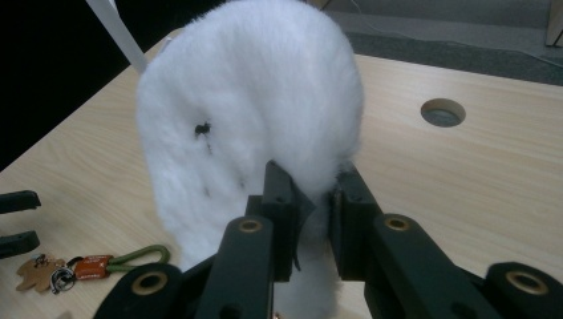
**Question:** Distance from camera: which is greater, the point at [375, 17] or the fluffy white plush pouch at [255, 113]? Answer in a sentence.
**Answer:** Of the point at [375, 17] and the fluffy white plush pouch at [255, 113], the one farther from the camera is the point at [375, 17].

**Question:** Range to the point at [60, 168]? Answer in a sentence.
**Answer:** The point at [60, 168] sits 42.6 cm from the camera.

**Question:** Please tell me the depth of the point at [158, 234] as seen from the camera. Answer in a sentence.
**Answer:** The distance between the lens and the point at [158, 234] is 32.7 cm.

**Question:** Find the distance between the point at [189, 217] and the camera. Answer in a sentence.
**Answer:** The z-distance from the camera to the point at [189, 217] is 15.8 cm.

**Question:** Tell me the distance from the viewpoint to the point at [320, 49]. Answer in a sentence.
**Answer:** From the viewpoint of this photo, the point at [320, 49] is 8.9 cm away.

